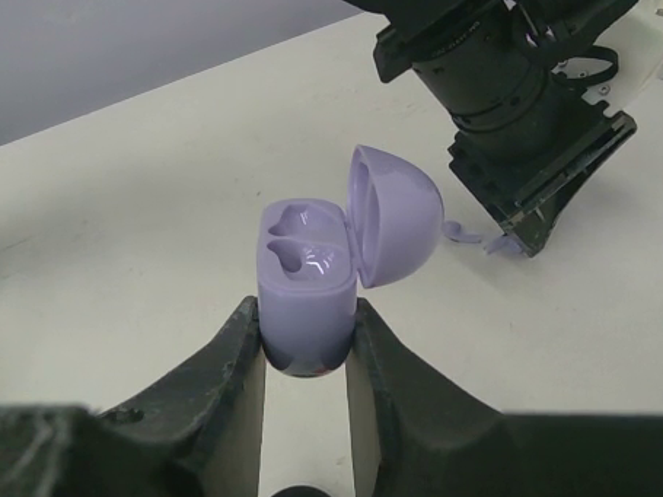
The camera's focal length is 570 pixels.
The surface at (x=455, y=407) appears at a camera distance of 8 centimetres.
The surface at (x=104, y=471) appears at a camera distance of 4 centimetres.
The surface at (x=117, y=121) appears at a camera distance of 65 centimetres.
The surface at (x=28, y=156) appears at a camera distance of 62 centimetres.
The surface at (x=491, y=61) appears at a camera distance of 29 centimetres.
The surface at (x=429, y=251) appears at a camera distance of 11 centimetres.
